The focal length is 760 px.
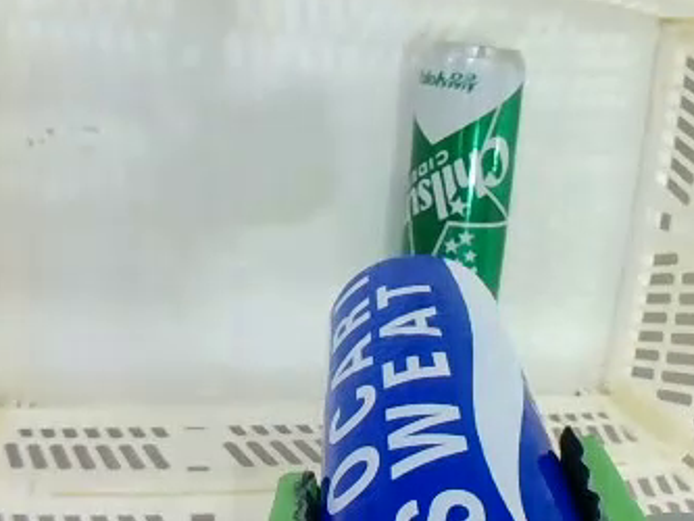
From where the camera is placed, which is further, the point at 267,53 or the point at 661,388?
the point at 661,388

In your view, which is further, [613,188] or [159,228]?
[613,188]

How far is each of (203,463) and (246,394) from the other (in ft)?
0.223

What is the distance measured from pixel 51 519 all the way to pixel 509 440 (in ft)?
0.748

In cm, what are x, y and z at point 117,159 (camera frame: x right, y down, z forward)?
(-11.3, -5.0, 35.8)

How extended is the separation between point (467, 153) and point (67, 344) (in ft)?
0.736

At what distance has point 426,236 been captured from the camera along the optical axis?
1.183ft

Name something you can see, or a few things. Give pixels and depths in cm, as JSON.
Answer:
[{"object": "green Chilsung can", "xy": [463, 161], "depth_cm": 34.6}]

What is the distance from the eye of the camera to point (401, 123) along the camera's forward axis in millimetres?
385

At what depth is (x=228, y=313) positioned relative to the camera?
0.391 m

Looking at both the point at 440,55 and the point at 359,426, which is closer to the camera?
the point at 359,426

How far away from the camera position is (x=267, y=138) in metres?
0.372

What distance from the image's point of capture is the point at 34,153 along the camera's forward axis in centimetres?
34.8

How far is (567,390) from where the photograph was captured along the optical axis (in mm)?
449

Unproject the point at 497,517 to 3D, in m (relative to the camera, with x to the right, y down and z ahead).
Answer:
(0.022, 0.038, 0.106)

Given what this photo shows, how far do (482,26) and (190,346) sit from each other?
0.228m

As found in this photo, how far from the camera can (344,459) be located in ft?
0.443

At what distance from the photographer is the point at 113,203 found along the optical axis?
0.363 metres
